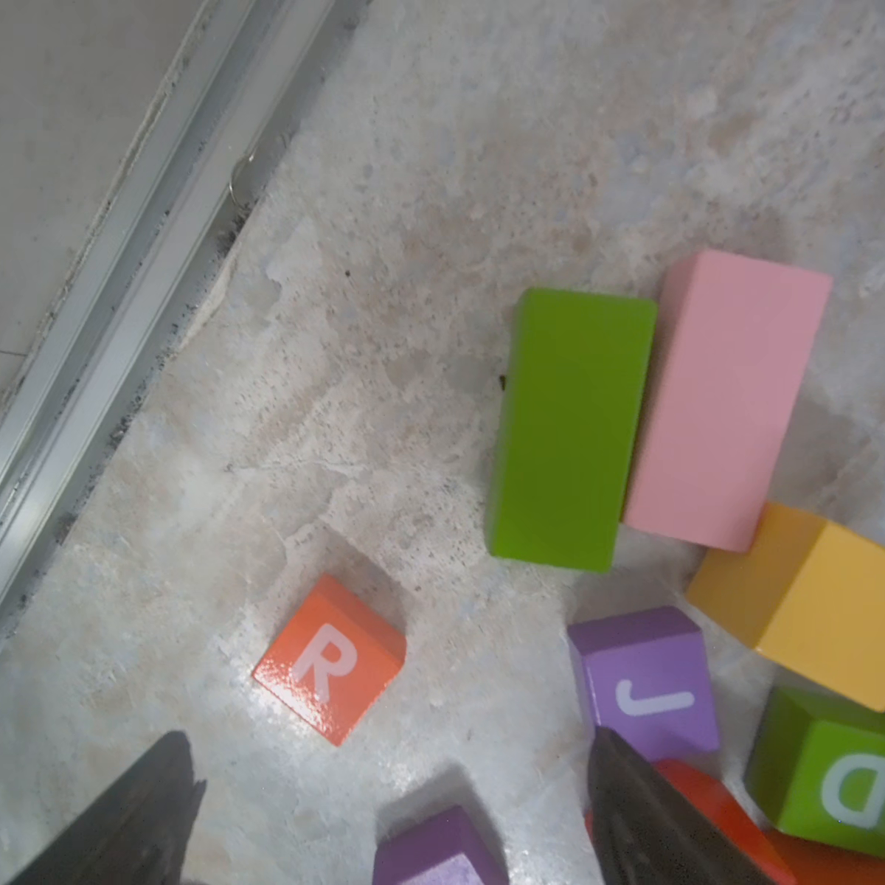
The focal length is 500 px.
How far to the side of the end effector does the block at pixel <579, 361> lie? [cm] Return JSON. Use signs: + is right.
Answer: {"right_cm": 4.2}
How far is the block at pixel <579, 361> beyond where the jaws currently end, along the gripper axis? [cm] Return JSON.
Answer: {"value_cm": 4.9}
